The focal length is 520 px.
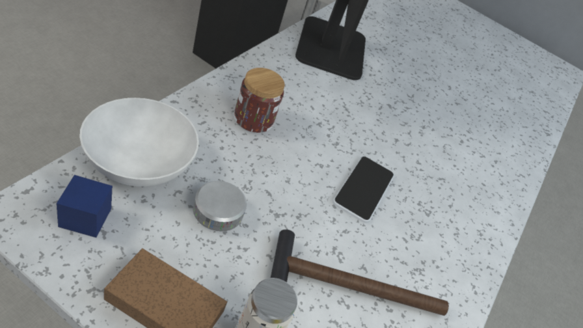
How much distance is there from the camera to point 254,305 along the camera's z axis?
632 millimetres

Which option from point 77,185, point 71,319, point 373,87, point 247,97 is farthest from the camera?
point 373,87

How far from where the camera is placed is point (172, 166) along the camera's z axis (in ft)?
2.924

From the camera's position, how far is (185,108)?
1.015 metres

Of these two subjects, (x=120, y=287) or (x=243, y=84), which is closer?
(x=120, y=287)

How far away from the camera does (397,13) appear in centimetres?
155.2

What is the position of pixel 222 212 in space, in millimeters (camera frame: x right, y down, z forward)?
(-111, 77, 824)

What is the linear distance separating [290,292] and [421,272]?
0.338 metres

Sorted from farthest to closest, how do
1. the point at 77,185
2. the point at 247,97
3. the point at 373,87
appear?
1. the point at 373,87
2. the point at 247,97
3. the point at 77,185

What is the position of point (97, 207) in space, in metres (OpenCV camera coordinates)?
(-0.278, 0.062, 0.741)

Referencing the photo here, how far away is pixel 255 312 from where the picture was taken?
63.3 centimetres

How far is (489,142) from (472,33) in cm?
52.3

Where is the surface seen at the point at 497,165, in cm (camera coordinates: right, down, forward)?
(46.8, 0.4, 117.2)

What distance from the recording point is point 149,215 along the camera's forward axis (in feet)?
2.706

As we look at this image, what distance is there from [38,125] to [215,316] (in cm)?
136.6

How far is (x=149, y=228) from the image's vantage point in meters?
0.809

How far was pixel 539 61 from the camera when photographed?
1.596 metres

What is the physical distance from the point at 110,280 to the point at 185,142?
0.279 meters

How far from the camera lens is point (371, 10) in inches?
59.77

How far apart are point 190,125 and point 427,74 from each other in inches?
28.34

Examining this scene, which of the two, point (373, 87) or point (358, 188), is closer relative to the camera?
point (358, 188)

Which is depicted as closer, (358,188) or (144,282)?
(144,282)

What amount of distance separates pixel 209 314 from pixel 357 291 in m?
0.250
